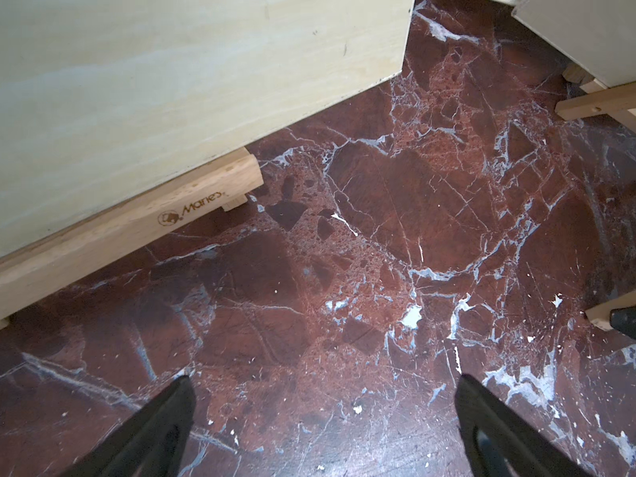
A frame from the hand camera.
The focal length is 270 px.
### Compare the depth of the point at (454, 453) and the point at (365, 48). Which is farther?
the point at (454, 453)

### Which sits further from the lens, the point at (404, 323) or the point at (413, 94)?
the point at (413, 94)

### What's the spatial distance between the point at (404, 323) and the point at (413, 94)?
21.1 cm

